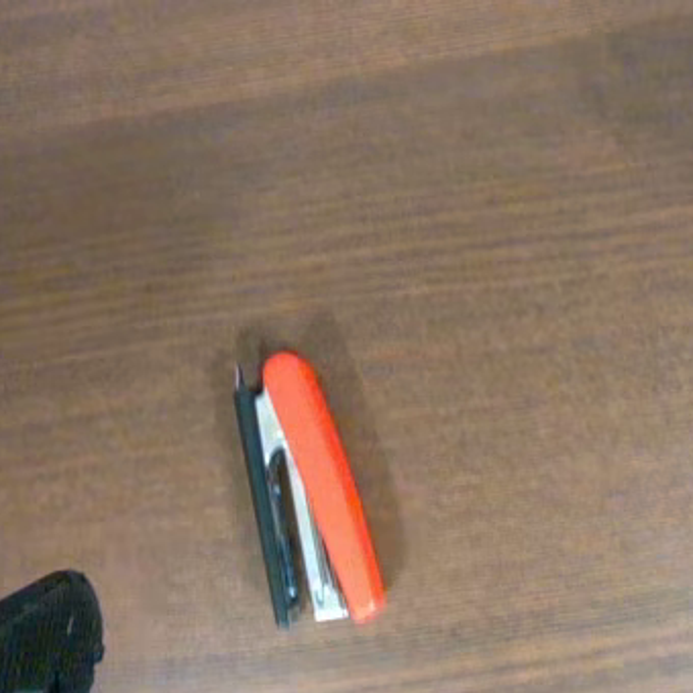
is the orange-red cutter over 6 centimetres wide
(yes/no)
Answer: no
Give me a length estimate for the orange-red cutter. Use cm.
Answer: 10.2 centimetres
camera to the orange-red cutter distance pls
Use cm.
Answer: 25.0 centimetres
